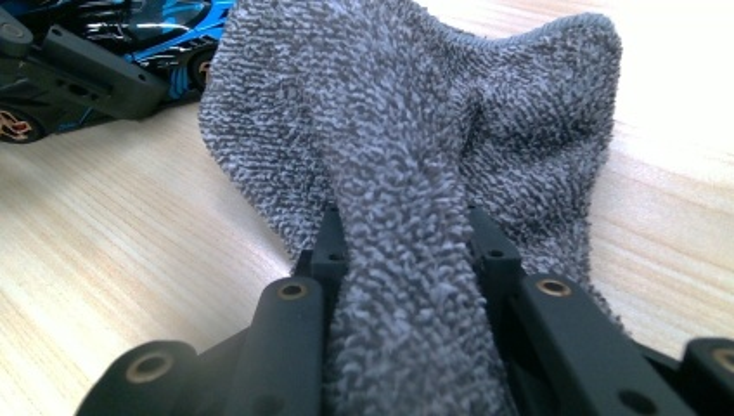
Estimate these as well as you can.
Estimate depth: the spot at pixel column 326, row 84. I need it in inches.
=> About 3.6 inches.
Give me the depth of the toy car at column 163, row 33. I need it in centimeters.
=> Roughly 15.0 centimeters.
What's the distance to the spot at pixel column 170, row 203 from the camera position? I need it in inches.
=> It's about 5.4 inches away.
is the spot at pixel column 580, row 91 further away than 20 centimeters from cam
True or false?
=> false
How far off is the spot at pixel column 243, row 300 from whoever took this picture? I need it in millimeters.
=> Around 116 millimeters.
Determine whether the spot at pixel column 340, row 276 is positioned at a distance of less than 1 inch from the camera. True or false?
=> false
